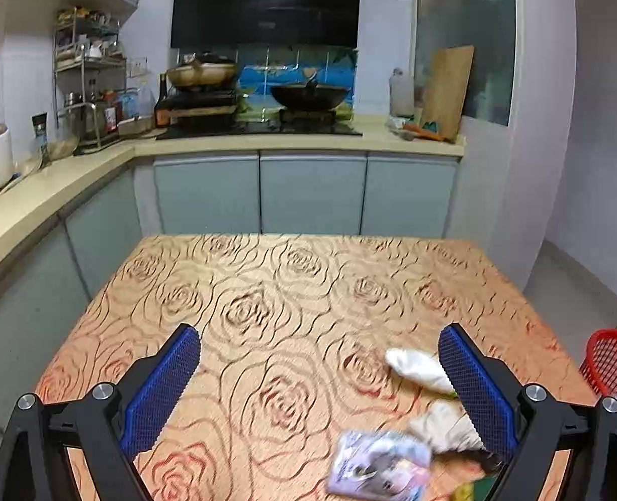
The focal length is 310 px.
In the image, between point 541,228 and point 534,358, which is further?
point 541,228

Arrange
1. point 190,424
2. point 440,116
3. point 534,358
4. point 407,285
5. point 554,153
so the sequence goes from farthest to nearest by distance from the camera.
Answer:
1. point 440,116
2. point 554,153
3. point 407,285
4. point 534,358
5. point 190,424

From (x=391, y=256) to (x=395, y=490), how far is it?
38.6 cm

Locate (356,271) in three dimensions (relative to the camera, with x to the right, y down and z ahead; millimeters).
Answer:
(73, 31, 466)

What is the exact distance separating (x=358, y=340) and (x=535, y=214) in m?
0.97

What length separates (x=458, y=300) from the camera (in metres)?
0.40

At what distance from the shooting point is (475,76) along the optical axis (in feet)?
2.88

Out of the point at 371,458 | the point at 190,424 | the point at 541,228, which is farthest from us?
the point at 541,228

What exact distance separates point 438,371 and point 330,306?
0.559ft

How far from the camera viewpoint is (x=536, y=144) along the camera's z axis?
0.76m

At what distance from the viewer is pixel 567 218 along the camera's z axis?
171.1cm

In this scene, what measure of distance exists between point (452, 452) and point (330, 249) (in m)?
0.37

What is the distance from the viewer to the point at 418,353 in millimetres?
284

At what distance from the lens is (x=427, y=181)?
1.07 m

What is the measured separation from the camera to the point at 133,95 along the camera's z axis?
1.11 metres

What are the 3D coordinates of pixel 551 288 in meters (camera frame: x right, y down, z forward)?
(1.539, 0.250, 1.515)

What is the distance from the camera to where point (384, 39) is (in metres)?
1.25

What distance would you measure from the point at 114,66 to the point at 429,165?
4.635 feet

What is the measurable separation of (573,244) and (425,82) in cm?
165.8

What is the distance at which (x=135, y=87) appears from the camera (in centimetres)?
116.0

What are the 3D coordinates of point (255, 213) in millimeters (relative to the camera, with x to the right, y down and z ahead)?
(-180, -125, 1043)

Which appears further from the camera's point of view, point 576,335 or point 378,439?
point 576,335

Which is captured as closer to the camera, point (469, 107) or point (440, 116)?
point (469, 107)
